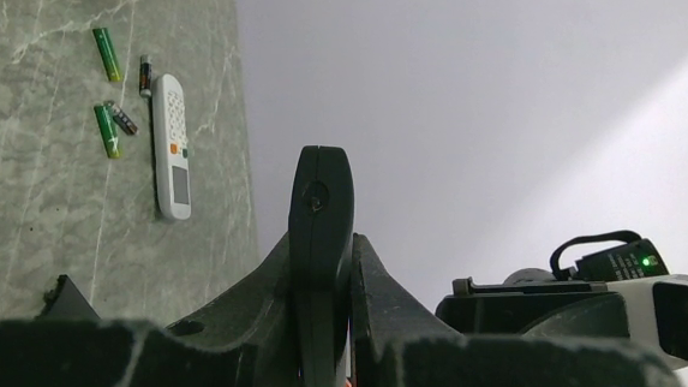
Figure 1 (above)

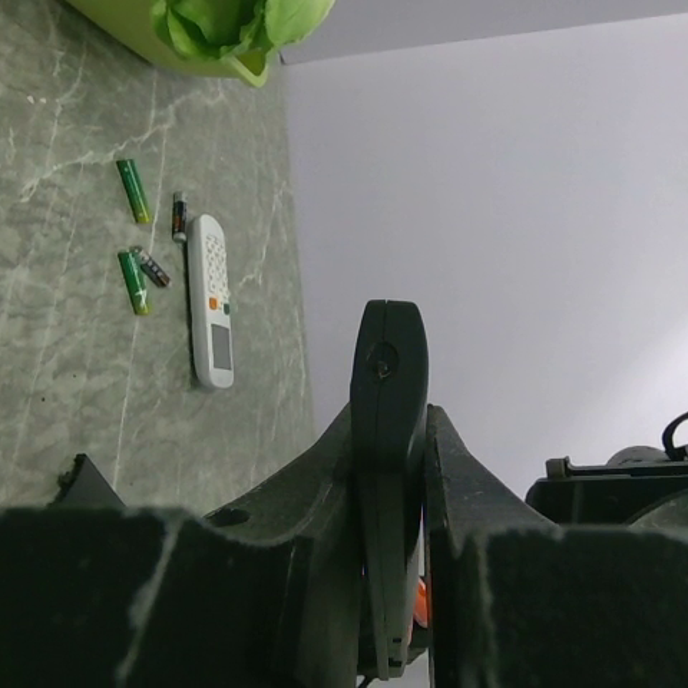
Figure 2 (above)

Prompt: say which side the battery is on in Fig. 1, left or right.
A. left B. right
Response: A

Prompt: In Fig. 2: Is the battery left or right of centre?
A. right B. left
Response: B

